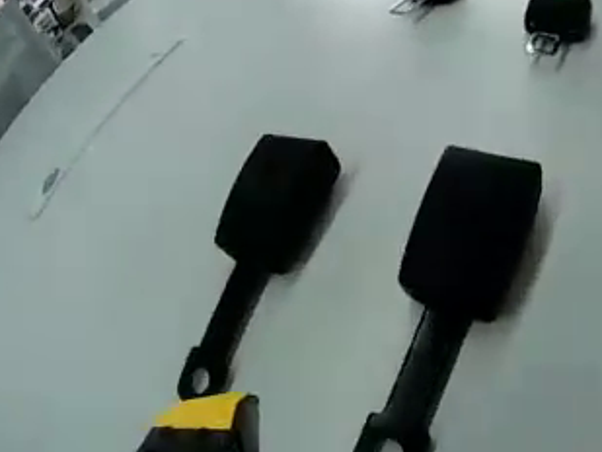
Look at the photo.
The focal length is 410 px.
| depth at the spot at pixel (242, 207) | 0.219 m. |
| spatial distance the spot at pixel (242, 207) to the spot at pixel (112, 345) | 0.131 m. |
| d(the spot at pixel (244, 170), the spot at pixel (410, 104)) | 0.112 m. |
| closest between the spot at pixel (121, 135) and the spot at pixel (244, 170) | The spot at pixel (244, 170). |
